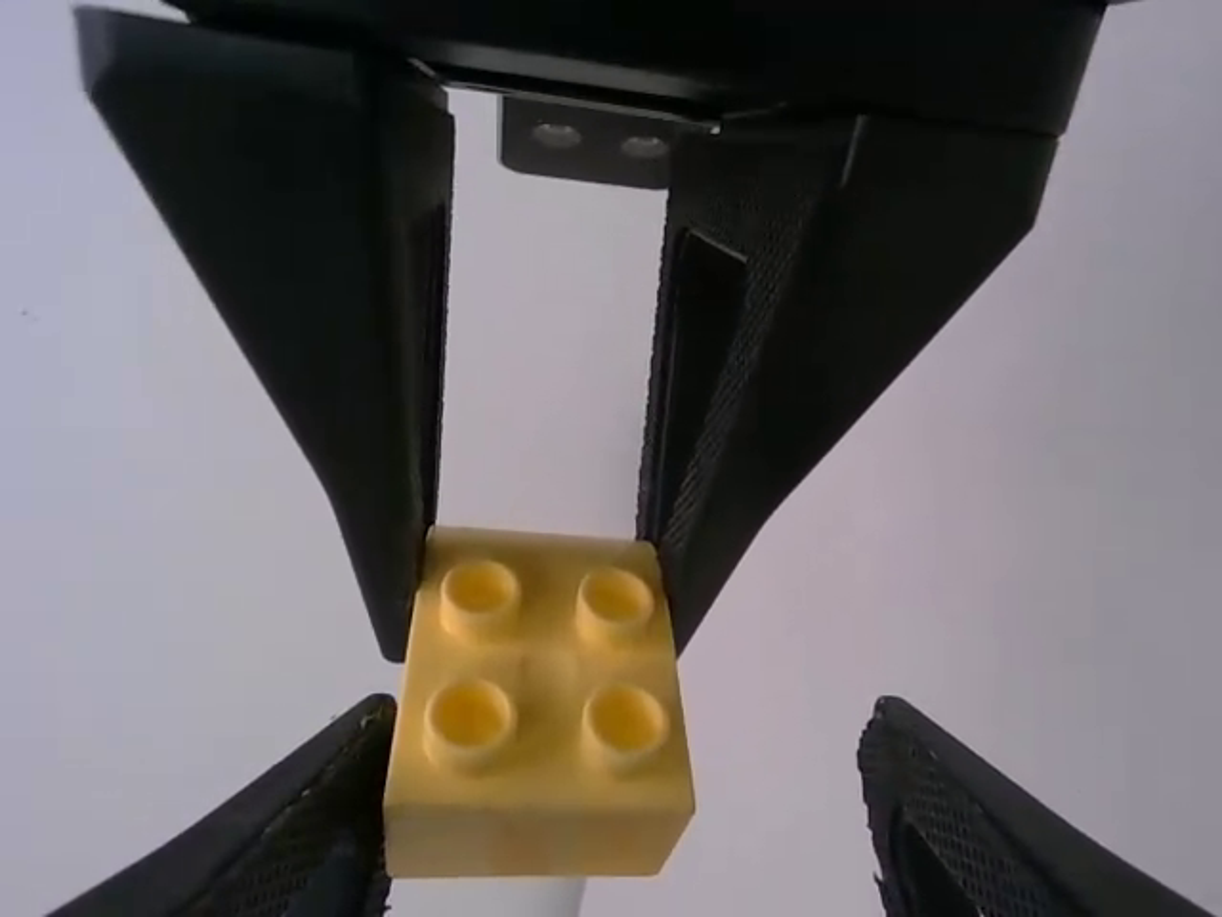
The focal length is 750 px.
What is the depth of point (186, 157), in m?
0.051
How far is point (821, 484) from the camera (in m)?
0.328
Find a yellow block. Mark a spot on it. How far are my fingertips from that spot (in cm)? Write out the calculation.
Where the fingertips would meet: pixel (631, 736), depth: about 9.5 cm
Yellow block: pixel (545, 667), depth: about 8.3 cm
Forward = object depth - fingertip depth = 8.3 - 9.5 = -1.2 cm
Right of the fingertips: about -1.0 cm
Down from the fingertips: about -1.2 cm
Distance = sqrt(forward^2 + right^2 + down^2) = sqrt((-1.2)^2 + (-1.0)^2 + (-1.2)^2) = 2.0 cm
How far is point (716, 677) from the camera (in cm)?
36.8
